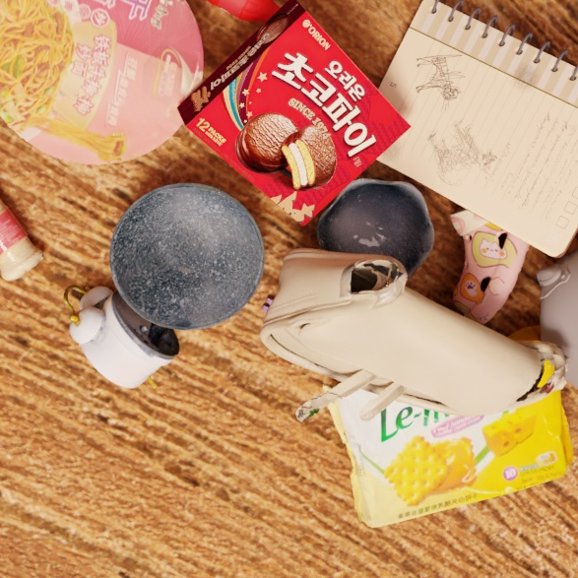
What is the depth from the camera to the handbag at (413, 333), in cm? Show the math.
Opposite edges: (264, 345), (557, 347)
Real size across the view ≈ 25.2 cm
Size in pixels = √((557 - 264)² + (347 - 345)²) = 293 px
Focal length ≈ 900 px
Distance from the camera = focal length × real size / size in pixels = 900 × 25.2 / 293 = 77.4 cm
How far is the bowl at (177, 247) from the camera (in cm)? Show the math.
Opposite edges: (110, 256), (264, 256)
Real size across the view ≈ 14.2 cm
Size in pixels = 264 - 110 = 154 px
Distance from the camera = focal length × real size / size in pixels = 900 × 14.2 / 154 = 83.0 cm
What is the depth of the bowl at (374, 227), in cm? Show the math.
Opposite edges: (315, 229), (434, 229)
Real size across the view ≈ 11.2 cm
Size in pixels = 434 - 315 = 119 px
Distance from the camera = focal length × real size / size in pixels = 900 × 11.2 / 119 = 84.7 cm
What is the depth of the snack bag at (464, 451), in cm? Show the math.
Opposite edges: (350, 475), (567, 419)
Real size across the view ≈ 22.7 cm
Size in pixels = √((567 - 350)² + (475 - 419)²) = 224 px
Distance from the camera = focal length × real size / size in pixels = 900 × 22.7 / 224 = 91.2 cm
